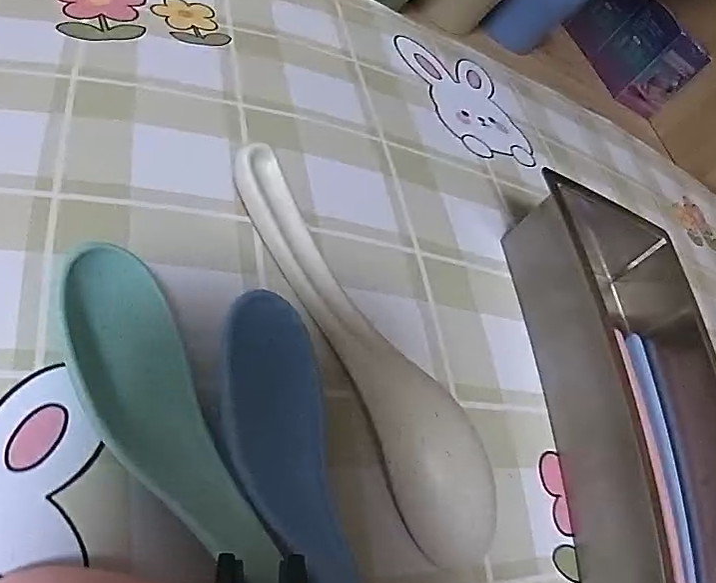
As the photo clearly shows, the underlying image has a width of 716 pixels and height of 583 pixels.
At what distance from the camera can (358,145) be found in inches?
10.09

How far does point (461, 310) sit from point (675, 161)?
0.491 metres

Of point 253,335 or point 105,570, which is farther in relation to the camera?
point 253,335

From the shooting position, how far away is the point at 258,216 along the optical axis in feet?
0.664

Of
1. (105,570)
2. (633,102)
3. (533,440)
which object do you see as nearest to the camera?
(105,570)

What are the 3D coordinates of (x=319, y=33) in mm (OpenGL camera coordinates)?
(-15, 134, -299)

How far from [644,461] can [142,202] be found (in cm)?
17.9

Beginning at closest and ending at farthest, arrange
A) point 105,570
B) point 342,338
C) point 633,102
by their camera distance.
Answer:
1. point 105,570
2. point 342,338
3. point 633,102

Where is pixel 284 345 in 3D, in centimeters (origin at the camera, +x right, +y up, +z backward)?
(-1.9, -1.4, -15.5)

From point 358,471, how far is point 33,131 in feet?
0.494

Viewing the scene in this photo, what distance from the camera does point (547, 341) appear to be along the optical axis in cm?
23.3

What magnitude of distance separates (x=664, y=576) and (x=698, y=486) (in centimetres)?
9.8

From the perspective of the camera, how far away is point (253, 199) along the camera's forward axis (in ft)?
0.674

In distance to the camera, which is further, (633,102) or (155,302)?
(633,102)

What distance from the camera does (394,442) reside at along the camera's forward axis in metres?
0.166

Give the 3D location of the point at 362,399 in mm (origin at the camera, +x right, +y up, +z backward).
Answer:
(2, -31, -178)

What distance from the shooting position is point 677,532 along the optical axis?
0.230 metres

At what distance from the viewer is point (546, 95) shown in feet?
1.357

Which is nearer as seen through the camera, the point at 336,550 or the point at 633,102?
the point at 336,550

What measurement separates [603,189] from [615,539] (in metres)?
0.252

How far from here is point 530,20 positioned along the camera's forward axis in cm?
47.2

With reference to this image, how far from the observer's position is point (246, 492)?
0.131 meters

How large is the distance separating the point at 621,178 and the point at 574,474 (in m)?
0.269
